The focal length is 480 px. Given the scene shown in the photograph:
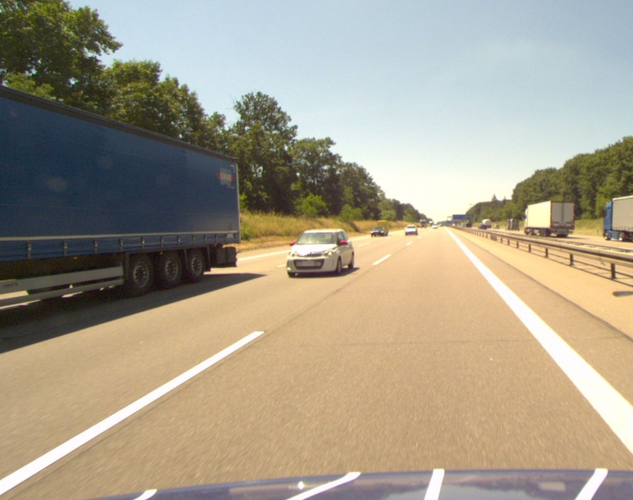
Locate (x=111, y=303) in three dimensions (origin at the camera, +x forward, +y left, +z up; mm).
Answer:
(12954, 4492, -1228)

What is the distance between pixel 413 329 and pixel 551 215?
4583 cm

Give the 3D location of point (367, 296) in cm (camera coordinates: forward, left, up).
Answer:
(1117, -129, -107)

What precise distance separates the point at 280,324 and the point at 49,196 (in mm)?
4885

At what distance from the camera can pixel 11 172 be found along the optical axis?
946cm

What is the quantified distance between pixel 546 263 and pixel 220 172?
39.2 ft

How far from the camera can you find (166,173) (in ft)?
45.6

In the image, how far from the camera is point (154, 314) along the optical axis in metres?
10.8

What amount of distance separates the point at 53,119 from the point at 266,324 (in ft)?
18.3

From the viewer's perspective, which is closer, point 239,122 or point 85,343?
point 85,343

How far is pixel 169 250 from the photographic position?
13.9m

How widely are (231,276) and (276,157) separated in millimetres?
49510

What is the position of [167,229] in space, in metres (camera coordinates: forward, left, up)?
(13.81, 3.56, 0.57)

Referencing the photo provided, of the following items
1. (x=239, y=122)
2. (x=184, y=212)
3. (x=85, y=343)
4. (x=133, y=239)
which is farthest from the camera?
(x=239, y=122)

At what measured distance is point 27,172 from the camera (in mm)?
9761

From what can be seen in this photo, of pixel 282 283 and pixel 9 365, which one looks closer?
pixel 9 365

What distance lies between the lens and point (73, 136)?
10828 millimetres

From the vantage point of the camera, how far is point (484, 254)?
2251 centimetres

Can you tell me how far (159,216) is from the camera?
13.4 metres

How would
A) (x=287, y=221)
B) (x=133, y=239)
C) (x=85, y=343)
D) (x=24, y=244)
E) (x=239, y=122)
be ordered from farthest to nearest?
(x=239, y=122) > (x=287, y=221) > (x=133, y=239) > (x=24, y=244) > (x=85, y=343)

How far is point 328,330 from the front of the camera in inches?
313

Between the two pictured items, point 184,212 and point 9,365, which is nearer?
point 9,365

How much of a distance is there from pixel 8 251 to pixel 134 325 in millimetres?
2215
